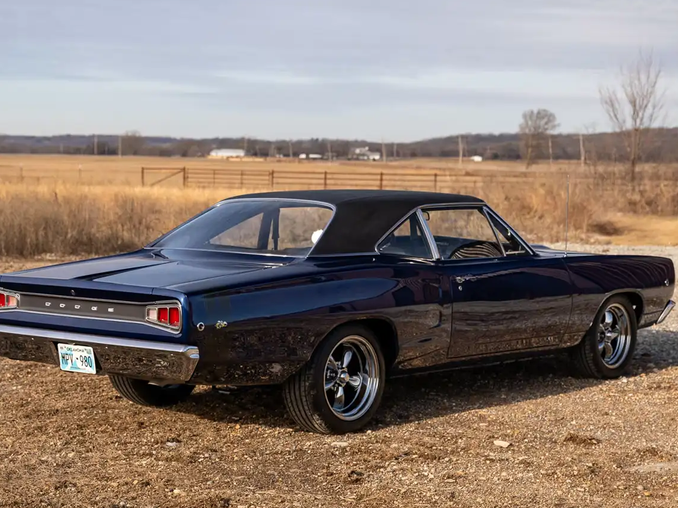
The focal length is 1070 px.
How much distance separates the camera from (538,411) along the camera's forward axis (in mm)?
7083

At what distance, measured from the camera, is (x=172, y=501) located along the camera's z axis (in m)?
4.87

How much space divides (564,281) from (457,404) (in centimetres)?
125

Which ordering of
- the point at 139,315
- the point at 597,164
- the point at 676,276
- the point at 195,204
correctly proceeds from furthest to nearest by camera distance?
1. the point at 597,164
2. the point at 195,204
3. the point at 676,276
4. the point at 139,315

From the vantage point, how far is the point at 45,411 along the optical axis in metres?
6.74

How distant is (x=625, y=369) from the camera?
859 centimetres

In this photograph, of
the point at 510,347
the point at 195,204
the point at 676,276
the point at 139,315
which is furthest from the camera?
the point at 195,204

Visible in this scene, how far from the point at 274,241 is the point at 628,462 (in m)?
2.46

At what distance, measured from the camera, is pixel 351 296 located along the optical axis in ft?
20.1

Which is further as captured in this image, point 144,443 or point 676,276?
point 676,276

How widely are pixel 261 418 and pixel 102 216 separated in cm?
1393

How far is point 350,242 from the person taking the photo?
21.3 feet

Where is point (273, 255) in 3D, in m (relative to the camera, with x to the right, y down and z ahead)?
(-0.40, 0.01, 6.38)

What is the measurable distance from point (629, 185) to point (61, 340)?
32424 mm

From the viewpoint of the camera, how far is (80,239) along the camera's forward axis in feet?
60.1

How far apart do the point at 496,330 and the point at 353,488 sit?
7.45 feet

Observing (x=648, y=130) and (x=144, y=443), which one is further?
(x=648, y=130)

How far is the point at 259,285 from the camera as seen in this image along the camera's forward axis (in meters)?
5.71

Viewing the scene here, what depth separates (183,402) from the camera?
709 cm

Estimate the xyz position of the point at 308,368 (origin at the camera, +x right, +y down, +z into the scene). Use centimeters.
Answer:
(-17, 64, 598)

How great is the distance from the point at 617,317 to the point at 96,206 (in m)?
14.2

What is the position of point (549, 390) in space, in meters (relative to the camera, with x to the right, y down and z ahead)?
(1.54, 1.00, 7.80)

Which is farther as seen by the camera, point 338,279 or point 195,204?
point 195,204
